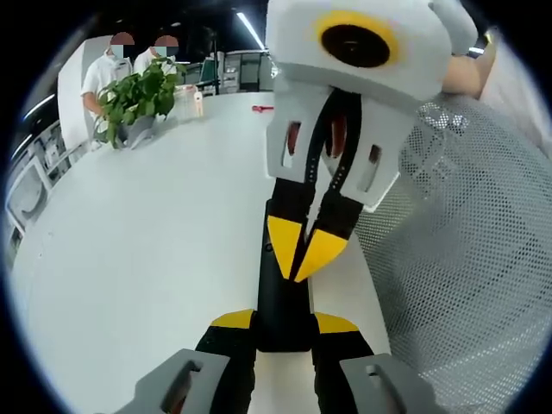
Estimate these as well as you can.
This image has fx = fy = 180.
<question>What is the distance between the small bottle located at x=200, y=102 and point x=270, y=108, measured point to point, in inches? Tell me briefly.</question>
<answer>The straight-line distance between the small bottle located at x=200, y=102 and point x=270, y=108 is 10.8in.</answer>
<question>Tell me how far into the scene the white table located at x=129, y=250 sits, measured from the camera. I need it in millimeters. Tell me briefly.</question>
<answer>The camera is separated from the white table located at x=129, y=250 by 149mm.</answer>
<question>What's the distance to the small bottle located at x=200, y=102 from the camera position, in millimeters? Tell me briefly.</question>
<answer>The small bottle located at x=200, y=102 has a depth from the camera of 444mm.</answer>
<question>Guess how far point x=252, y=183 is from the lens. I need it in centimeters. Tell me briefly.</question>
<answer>The estimated depth of point x=252, y=183 from the camera is 24.5cm.</answer>
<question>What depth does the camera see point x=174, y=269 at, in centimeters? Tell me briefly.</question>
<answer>Point x=174, y=269 appears at a camera distance of 14.4cm.</answer>
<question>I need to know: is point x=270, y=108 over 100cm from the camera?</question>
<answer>no</answer>
